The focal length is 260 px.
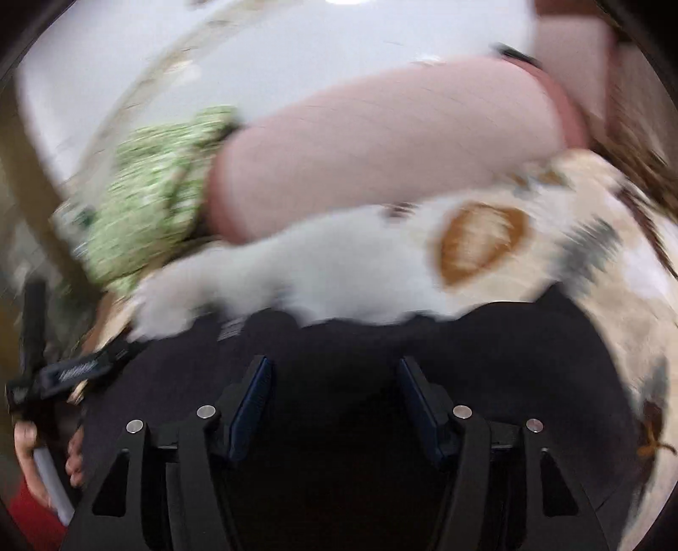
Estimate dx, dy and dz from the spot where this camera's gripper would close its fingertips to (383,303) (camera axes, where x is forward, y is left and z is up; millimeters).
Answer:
(56, -34, 29)

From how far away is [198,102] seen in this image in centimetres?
52.7

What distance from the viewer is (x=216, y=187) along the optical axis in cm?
45.1

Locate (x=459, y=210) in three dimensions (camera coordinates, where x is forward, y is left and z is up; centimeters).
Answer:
(30.2, -16.3, 10.7)

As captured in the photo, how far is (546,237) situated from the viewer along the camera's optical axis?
0.207 metres

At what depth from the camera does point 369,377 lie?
0.381ft

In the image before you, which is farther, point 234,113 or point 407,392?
point 234,113

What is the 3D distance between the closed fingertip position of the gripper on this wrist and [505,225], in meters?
0.255

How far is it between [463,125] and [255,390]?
42.8cm

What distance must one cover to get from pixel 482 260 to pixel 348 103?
0.336 metres

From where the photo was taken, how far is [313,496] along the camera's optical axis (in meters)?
0.087

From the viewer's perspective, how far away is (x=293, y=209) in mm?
426

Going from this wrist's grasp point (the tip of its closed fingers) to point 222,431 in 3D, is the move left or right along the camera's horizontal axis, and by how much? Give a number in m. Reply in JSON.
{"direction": "left", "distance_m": 0.037}

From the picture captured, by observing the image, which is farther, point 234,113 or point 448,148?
point 234,113

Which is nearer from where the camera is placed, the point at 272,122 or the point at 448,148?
the point at 448,148

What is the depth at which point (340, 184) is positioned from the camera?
1.272 ft

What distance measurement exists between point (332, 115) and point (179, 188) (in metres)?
0.317

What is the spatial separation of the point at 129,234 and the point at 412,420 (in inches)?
23.31

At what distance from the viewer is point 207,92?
50.8 centimetres

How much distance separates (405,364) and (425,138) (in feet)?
1.185

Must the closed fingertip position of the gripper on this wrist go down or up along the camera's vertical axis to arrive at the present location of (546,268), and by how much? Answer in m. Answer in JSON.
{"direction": "up", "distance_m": 0.059}

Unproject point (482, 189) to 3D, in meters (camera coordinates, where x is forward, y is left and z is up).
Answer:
(0.330, -0.226, 0.157)

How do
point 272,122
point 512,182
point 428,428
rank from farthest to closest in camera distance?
point 272,122 → point 512,182 → point 428,428

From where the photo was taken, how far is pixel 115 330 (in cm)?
46.9

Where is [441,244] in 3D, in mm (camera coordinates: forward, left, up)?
(272, -120, 54)

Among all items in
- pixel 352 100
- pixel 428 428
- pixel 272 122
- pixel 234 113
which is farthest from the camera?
pixel 234 113
